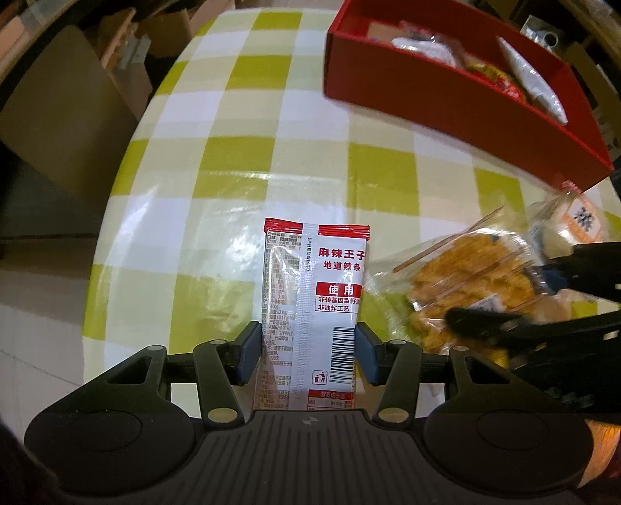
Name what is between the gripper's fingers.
A red-and-white snack packet
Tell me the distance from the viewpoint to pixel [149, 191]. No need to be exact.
19 cm.
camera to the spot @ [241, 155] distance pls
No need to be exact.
20 cm.
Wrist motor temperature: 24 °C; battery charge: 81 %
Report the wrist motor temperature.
The wrist motor temperature is 24 °C.
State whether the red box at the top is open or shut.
Open at the top
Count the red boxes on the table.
There is one red box.
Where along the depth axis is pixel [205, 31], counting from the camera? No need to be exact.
25 cm.
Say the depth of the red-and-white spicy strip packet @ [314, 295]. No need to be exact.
15 cm.
